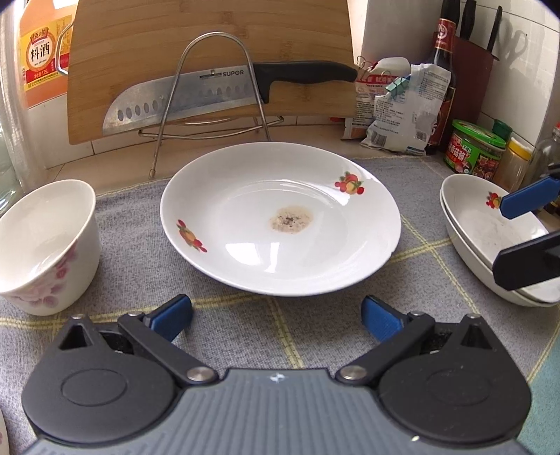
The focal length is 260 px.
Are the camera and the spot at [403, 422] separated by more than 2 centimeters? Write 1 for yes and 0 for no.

1

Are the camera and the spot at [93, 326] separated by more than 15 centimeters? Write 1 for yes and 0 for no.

0

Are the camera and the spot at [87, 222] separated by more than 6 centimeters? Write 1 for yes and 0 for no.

1

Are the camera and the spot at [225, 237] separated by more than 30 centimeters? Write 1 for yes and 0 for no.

0

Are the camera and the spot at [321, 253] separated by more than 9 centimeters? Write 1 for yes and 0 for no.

1

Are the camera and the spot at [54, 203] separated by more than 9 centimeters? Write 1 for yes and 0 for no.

1

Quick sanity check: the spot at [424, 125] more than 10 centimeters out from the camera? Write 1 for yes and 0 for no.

1

